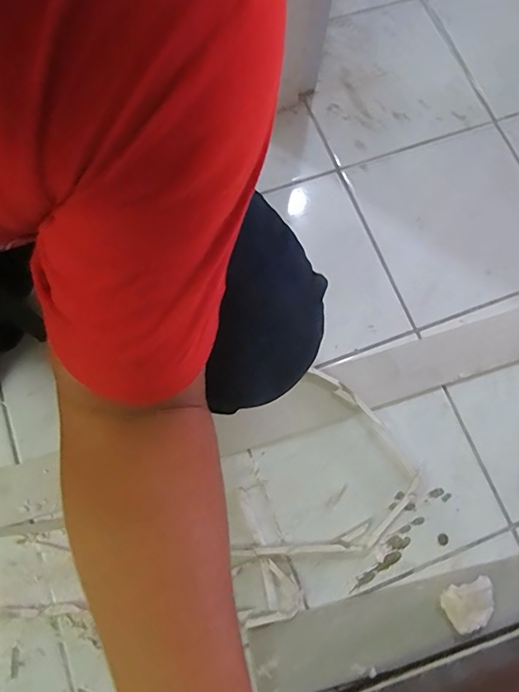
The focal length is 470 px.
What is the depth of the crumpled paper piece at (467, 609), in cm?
58.7
